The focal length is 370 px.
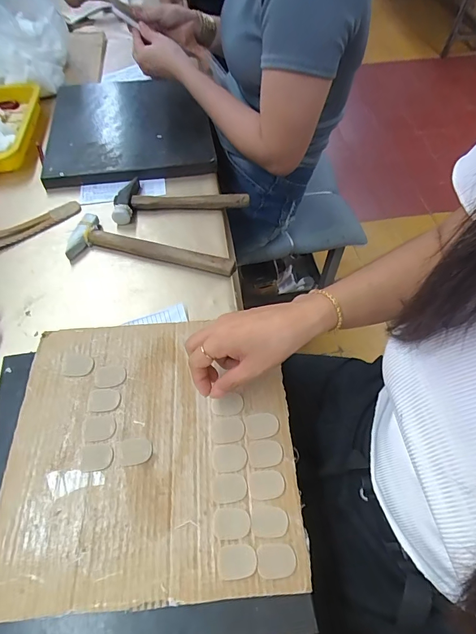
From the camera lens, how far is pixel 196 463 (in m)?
0.373

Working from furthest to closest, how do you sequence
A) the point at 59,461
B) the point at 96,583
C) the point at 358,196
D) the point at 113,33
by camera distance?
the point at 358,196, the point at 113,33, the point at 59,461, the point at 96,583

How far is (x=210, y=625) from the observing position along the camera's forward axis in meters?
0.309

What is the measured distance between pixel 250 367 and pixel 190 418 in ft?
0.335

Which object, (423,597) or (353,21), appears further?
(353,21)

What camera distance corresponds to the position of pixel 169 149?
0.647 meters

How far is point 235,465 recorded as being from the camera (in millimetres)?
370

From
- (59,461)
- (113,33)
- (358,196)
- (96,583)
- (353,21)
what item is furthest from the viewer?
(358,196)

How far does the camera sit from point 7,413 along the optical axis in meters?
0.406

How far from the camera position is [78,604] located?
314 mm

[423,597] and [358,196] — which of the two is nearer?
[423,597]

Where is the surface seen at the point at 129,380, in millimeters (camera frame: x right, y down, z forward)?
(-124, 72, 419)

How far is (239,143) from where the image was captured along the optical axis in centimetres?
67.4

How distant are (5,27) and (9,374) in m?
0.648

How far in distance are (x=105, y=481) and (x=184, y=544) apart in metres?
0.096

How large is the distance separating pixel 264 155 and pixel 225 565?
56.6 cm

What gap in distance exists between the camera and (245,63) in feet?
2.135

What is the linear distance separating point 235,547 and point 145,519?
0.088m

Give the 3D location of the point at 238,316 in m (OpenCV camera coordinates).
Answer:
(0.000, 0.000, 0.358)

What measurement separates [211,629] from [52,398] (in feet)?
0.887

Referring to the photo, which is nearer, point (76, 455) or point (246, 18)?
point (76, 455)

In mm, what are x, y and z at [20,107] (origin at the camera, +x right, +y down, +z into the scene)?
(-429, -414, 727)

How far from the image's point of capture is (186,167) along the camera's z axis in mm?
629
